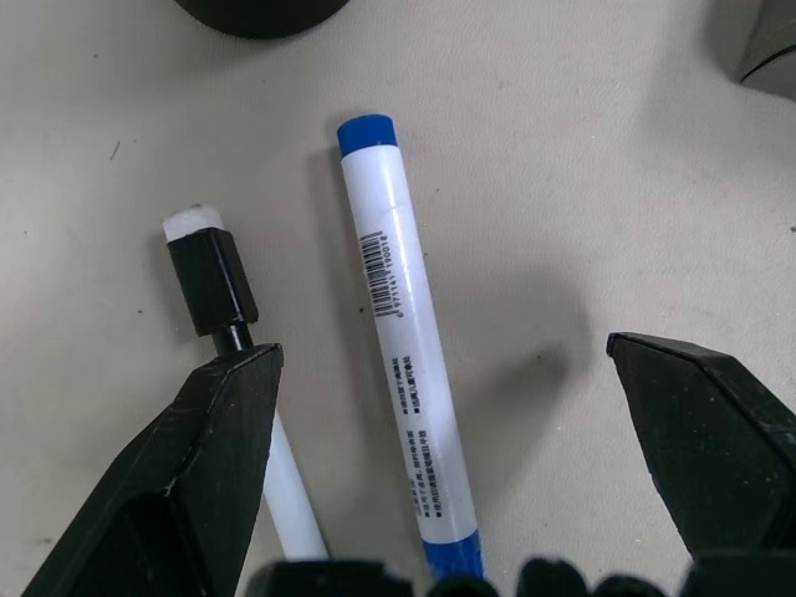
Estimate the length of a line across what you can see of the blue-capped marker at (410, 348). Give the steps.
Real size ~ 1.3 cm
Opposite edges: (382, 354), (441, 342)
Size in the image = sqrt((441 - 382)**2 + (354 - 342)**2) = 60 px
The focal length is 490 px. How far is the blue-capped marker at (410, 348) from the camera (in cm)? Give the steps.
Depth = focal length * real size / size in the image = 490 * 1.3 / 60 = 10.6 cm
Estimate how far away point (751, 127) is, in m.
0.11
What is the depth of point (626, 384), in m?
0.10
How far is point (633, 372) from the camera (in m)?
0.09
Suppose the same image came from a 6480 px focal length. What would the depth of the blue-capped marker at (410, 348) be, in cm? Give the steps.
Depth = focal length * real size / size in the image = 6480 * 1.3 / 60 = 140.4 cm
